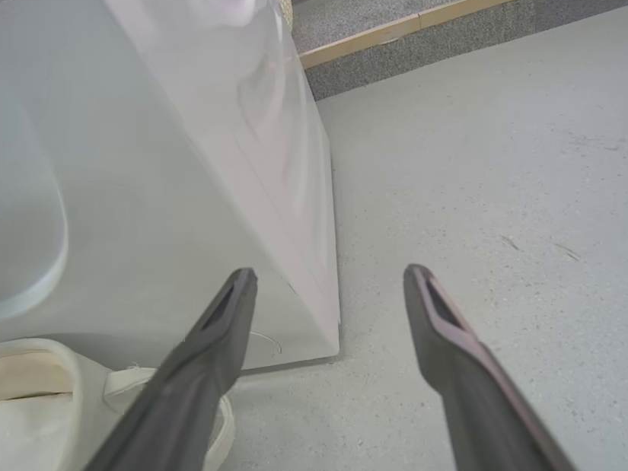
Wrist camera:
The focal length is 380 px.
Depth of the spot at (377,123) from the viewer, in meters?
0.785 m
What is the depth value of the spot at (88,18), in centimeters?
16.7 cm
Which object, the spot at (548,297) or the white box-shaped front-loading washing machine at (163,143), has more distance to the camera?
The spot at (548,297)
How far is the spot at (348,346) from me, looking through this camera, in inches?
19.4 in
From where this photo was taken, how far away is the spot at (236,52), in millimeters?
323 mm
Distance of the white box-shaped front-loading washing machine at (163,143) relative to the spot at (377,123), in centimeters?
63.4 cm
